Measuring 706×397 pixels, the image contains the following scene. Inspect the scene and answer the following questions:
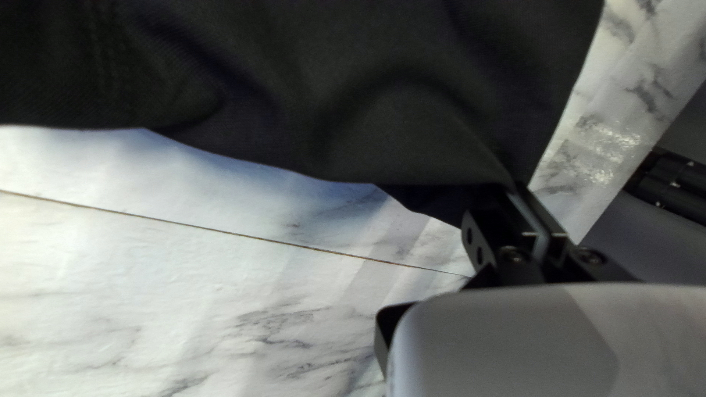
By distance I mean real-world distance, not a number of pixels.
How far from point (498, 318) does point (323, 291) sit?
0.476 feet

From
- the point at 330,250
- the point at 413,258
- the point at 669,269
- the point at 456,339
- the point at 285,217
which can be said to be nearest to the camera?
the point at 456,339

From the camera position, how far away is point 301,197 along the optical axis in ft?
0.549

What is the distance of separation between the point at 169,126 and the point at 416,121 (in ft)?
0.257

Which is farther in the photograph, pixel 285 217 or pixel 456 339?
pixel 285 217

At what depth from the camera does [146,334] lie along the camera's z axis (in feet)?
0.522

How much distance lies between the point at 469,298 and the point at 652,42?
29.8 centimetres

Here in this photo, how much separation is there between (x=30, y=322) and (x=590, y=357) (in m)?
0.162

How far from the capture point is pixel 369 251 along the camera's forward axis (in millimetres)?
211

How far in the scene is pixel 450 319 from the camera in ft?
0.234

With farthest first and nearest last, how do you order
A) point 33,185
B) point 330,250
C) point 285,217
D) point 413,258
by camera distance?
point 413,258
point 330,250
point 285,217
point 33,185

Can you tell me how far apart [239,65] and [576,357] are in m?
0.099

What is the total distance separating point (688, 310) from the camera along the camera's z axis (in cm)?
7.1

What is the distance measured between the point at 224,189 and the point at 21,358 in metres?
0.091

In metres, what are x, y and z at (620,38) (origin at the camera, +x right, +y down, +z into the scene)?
(0.173, -0.101, 0.244)

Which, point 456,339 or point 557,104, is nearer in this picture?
point 456,339

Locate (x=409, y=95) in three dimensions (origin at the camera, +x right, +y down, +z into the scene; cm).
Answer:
(2.2, -3.6, 13.4)

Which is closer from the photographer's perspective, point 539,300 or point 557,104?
point 539,300

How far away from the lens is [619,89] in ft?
0.905

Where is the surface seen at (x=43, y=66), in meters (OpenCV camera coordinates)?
(-0.067, -0.030, 0.086)

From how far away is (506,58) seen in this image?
140 millimetres

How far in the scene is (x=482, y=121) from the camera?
14.9cm

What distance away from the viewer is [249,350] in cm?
19.9
